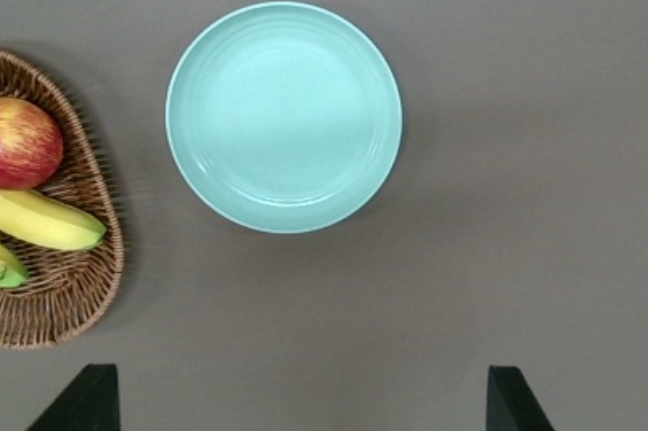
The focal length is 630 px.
(1) If the gripper's shell got scuffed by the apple, which side, right or left in the camera's view, would the scuff most likely be on?
A) right
B) left
Solution: B
(2) Would the apple sit on the right once the photo is rotated through 180 degrees?
A) no
B) yes
Solution: B
